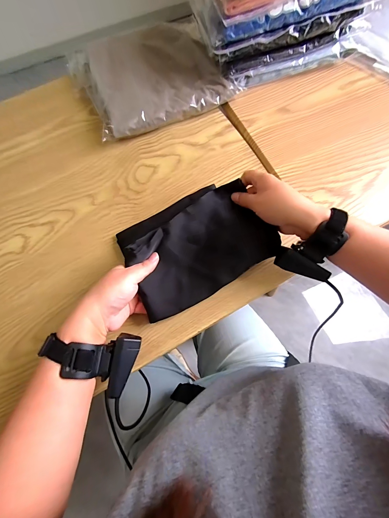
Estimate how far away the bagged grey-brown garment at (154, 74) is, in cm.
49.7
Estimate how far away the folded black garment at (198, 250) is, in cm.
36.4
